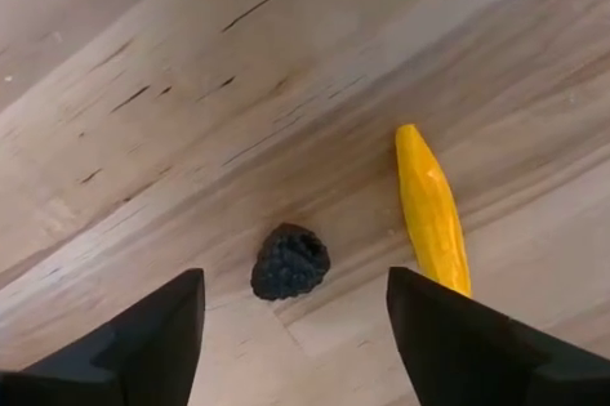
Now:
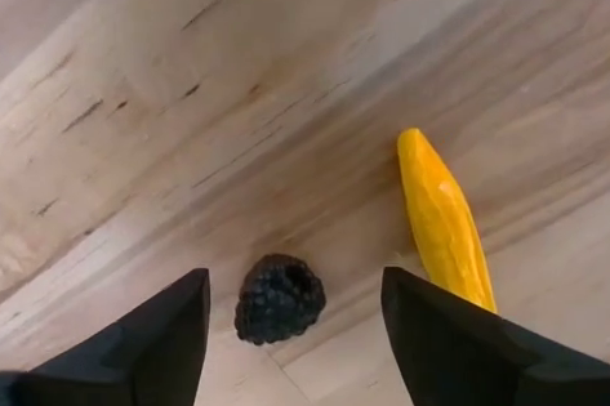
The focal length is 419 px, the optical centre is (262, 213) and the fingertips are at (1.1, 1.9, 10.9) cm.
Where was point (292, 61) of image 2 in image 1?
[312, 63]
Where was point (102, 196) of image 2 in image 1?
[139, 169]
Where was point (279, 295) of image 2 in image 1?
[294, 256]
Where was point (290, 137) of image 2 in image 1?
[307, 126]
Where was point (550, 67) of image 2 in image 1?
[520, 81]
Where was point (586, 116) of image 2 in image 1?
[547, 122]
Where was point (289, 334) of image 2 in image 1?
[299, 291]
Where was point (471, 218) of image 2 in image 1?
[452, 201]
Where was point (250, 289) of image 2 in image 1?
[269, 250]
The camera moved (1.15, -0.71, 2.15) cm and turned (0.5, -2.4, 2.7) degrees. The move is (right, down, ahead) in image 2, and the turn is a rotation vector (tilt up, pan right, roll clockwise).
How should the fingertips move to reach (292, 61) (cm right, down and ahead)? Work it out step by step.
In image 1: (312, 63)
Lens distortion: small
Without the rotation = (312, 63) rotated by (-0.5, 2.4, -2.7) degrees = (323, 64)
Parallax in x = 323 - 292 = 31 px
Pixels from centre = 323 - 262 = 61 px
Depth = (focal length × move right - pixels from centre × move ahead) / parallax = (419 × 1.15 - 61 × 2.15) / 31 = (481.85 - 131.15) / 31 = 350.7 / 31 = 11.3 cm
Right of the camera = (x - centre x) × depth / focal length = (292 - 262) × 11.3 / 419 = 0.8 cm
Down from the camera = (y - centre y) × depth / focal length = (61 - 213) × 11.3 / 419 = -4.1 cm
Offset = (right, down, depth) - fingertips = (0.8, -4.1, 11.3) - (1.1, 1.9, 10.9) = (-0.3, -6.0, 0.4) cm
Between the fingers? no
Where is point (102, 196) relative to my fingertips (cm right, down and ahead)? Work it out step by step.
In image 1: (139, 169)
Lens distortion: small
Without the rotation = (139, 169) rotated by (-0.5, 2.4, -2.7) degrees = (156, 179)
Parallax in x = 156 - 102 = 54 px
Pixels from centre = 156 - 262 = -106 px
Depth = (focal length × move right - pixels from centre × move ahead) / parallax = (419 × 1.15 - (-106) × 2.15) / 54 = (481.85 - (-227.9)) / 54 = 709.75 / 54 = 13.1 cm
Right of the camera = (x - centre x) × depth / focal length = (102 - 262) × 13.1 / 419 = -5.0 cm
Down from the camera = (y - centre y) × depth / focal length = (196 - 213) × 13.1 / 419 = -0.5 cm
Offset = (right, down, depth) - fingertips = (-5.0, -0.5, 13.1) - (1.1, 1.9, 10.9) = (-6.1, -2.4, 2.2) cm
Between the fingers? no
